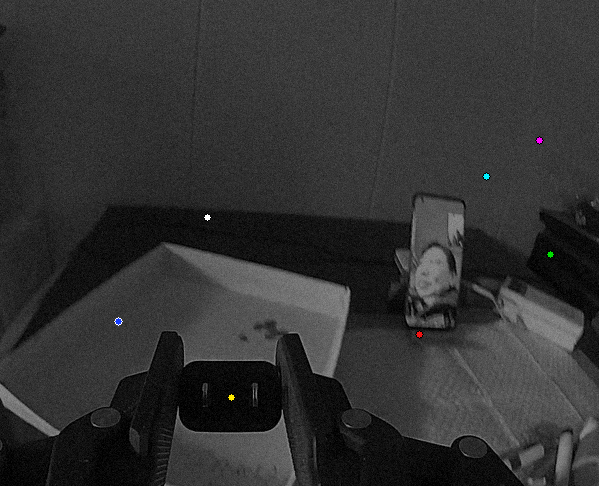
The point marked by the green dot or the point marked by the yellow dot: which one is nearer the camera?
the point marked by the yellow dot
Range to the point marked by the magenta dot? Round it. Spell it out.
eighty-six centimetres
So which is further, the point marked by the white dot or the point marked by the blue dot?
the point marked by the white dot
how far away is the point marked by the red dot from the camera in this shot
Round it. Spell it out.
forty-four centimetres
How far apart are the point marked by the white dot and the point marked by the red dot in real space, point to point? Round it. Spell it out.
forty-five centimetres
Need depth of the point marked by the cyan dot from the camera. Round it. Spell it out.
eighty-eight centimetres
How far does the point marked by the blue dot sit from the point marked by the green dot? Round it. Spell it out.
one hundred three centimetres
